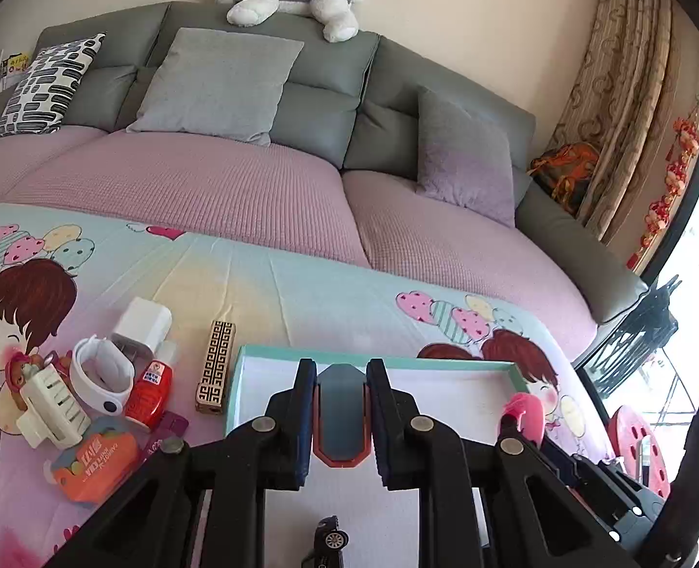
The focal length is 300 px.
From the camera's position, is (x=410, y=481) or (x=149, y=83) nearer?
(x=410, y=481)

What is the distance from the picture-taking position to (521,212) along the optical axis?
103.7 cm

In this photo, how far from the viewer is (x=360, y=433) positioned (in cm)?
10.1

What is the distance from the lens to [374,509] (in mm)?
166

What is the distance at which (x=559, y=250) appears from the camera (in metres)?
0.863

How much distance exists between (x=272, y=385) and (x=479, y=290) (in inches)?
16.56

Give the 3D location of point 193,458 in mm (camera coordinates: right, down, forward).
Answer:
(-42, 48, 63)

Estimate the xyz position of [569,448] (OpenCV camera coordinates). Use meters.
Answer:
(0.268, 0.193, 0.244)

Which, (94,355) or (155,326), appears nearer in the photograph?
(94,355)

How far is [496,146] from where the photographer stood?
855 mm

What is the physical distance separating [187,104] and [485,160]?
2.885 feet

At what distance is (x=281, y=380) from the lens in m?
0.226

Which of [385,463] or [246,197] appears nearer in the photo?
[385,463]

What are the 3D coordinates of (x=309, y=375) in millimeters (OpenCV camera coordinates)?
(-15, 34, 106)

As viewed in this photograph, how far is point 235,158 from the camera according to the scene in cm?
56.7

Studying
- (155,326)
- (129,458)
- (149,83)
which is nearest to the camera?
(129,458)

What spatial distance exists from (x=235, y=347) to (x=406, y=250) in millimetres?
362

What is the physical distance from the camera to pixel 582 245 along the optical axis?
2.709 feet

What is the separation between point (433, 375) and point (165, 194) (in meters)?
0.454

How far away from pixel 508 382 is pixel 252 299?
0.298 m

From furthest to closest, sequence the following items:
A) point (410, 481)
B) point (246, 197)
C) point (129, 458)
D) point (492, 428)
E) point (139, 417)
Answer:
point (246, 197) → point (492, 428) → point (139, 417) → point (129, 458) → point (410, 481)

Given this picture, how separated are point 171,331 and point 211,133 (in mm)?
616

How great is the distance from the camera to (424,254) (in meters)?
0.520
